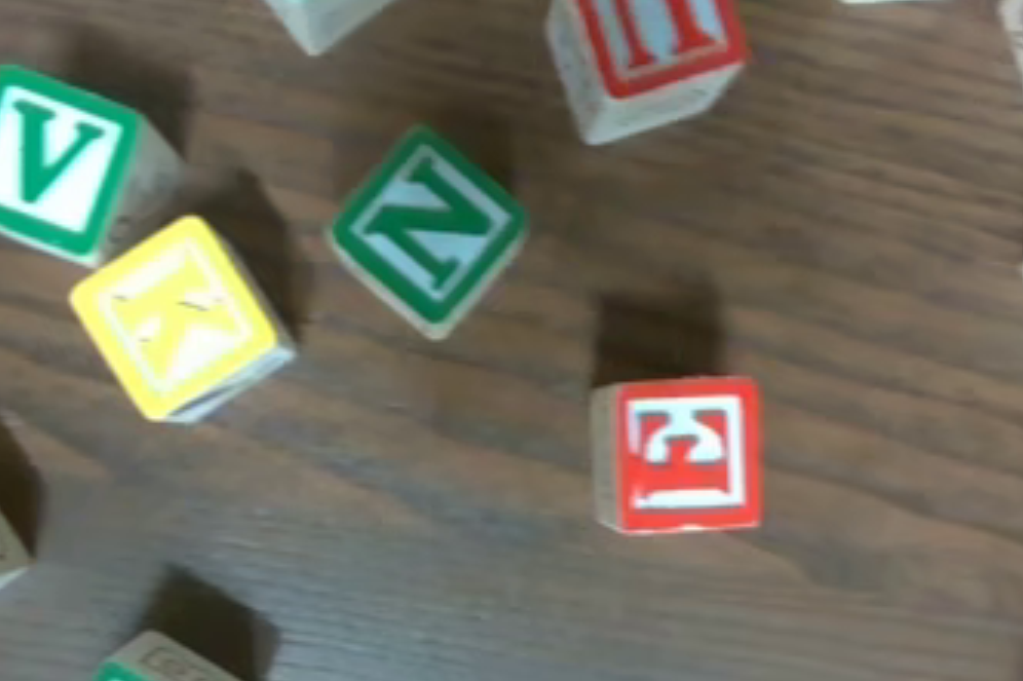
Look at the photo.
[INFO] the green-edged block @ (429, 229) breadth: 3 cm.
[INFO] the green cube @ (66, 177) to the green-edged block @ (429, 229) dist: 7 cm.
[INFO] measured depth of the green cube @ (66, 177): 19 cm.
